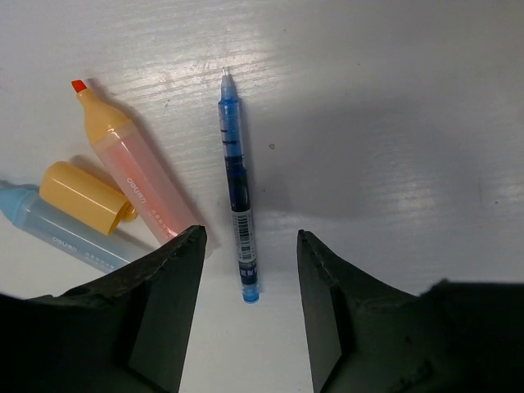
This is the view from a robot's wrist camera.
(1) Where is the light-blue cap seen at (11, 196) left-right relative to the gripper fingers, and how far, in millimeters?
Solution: left 126 millimeters
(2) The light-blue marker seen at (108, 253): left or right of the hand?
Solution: left
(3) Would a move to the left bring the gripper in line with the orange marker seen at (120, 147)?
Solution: yes
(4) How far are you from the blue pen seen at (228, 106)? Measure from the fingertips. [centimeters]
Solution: 5.9 centimeters
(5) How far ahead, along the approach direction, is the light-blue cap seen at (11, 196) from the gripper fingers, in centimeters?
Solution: 2.4 centimeters
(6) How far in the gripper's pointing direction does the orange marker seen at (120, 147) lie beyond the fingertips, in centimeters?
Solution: 2.9 centimeters
